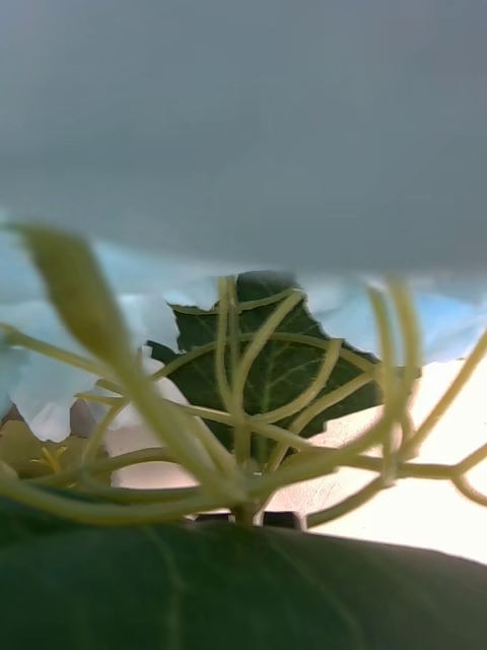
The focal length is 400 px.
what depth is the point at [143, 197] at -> 5.0 inches.
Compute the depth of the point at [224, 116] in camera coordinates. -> 4.9 inches.
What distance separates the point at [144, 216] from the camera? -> 5.0 inches.
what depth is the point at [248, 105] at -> 4.9 inches.
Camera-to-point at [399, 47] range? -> 4.7 inches.
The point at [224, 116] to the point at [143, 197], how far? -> 1.4 inches.
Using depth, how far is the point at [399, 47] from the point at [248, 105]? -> 1.9 inches.
